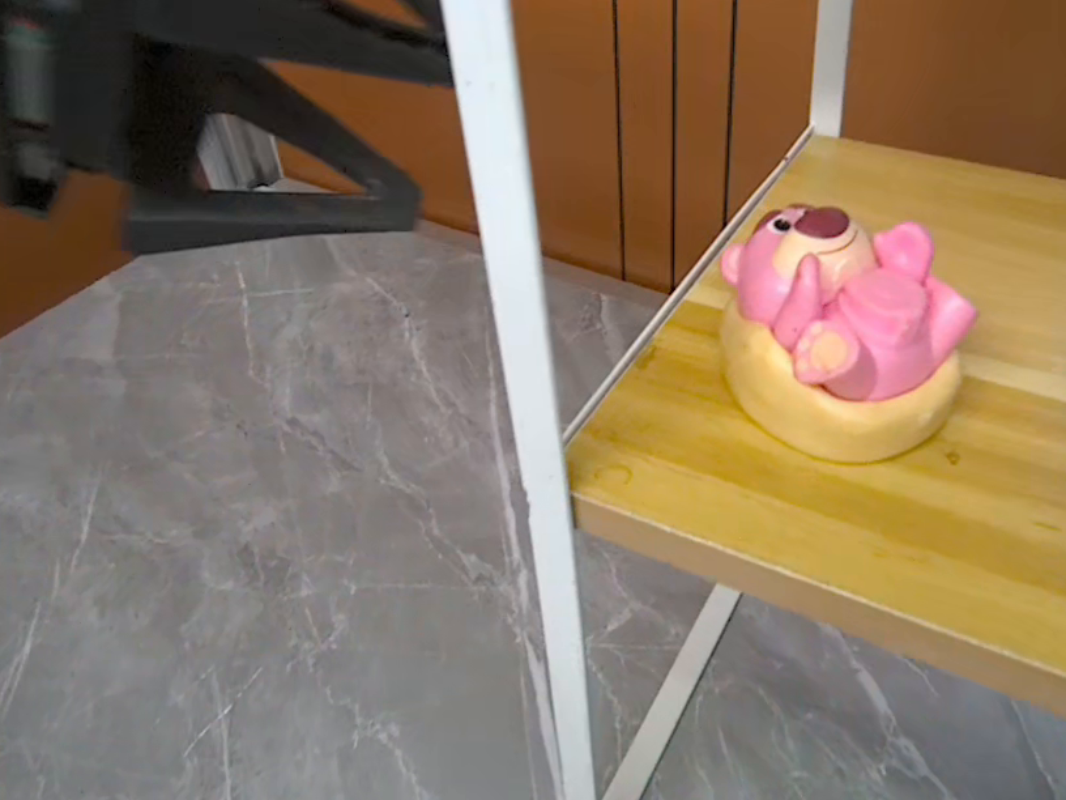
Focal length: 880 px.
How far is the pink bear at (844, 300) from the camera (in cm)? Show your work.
True size ≈ 4.3 cm
Endpoints: (785, 348), (927, 234)
Size in pixels = √((927 − 785)² + (348 − 234)²) = 182 px
Depth = focal length × true size / size in pixels = 880 × 4.3 / 182 = 20.8 cm
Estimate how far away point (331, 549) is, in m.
0.409
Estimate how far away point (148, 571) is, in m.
0.401
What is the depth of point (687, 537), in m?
0.190
